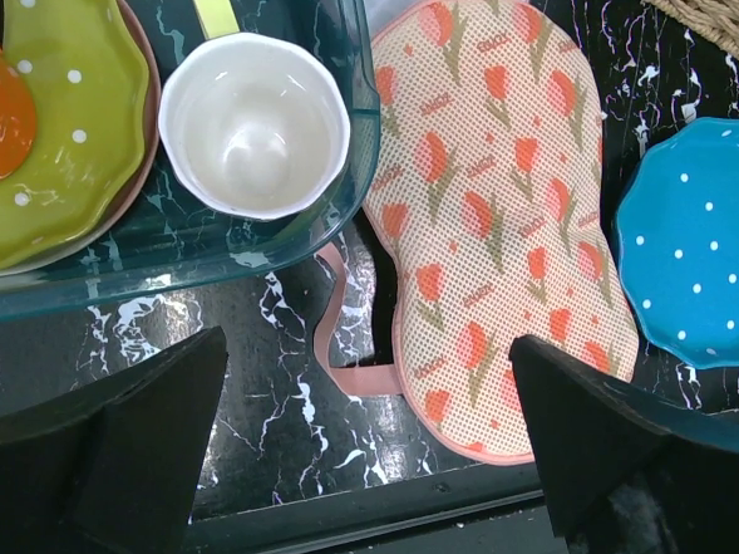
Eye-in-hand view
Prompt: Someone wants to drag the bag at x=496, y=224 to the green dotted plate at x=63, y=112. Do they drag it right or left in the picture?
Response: left

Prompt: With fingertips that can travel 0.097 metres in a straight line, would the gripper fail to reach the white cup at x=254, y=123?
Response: Yes

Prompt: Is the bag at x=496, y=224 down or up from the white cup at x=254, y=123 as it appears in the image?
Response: down

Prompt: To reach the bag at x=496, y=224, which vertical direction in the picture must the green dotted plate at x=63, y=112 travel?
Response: down

